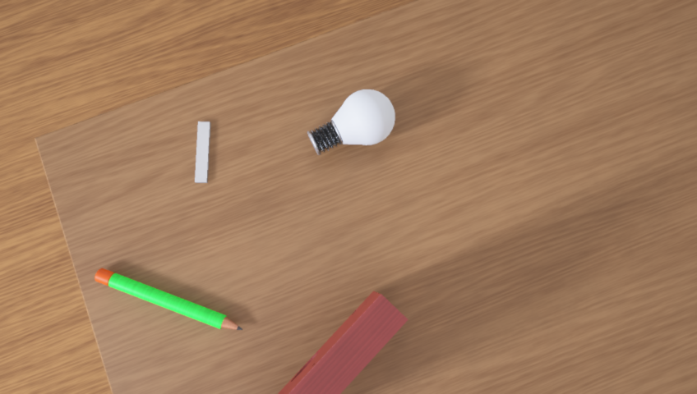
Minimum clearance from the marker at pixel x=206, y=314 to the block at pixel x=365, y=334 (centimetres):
6.4 centimetres
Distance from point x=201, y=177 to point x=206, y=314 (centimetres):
13.1 centimetres
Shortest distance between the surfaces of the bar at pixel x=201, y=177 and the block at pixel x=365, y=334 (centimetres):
18.8 centimetres
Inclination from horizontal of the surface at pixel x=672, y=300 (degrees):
0°
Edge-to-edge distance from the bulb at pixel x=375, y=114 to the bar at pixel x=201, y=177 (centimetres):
10.0 centimetres
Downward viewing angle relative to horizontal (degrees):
81°
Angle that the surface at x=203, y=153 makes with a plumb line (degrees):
88°
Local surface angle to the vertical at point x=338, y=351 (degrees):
90°
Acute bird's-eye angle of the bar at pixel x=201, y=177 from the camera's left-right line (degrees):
89°
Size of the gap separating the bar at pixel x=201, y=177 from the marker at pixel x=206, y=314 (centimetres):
10.6 centimetres
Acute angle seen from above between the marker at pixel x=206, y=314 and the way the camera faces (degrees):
69°
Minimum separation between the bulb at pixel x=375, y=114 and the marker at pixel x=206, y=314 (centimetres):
17.3 centimetres
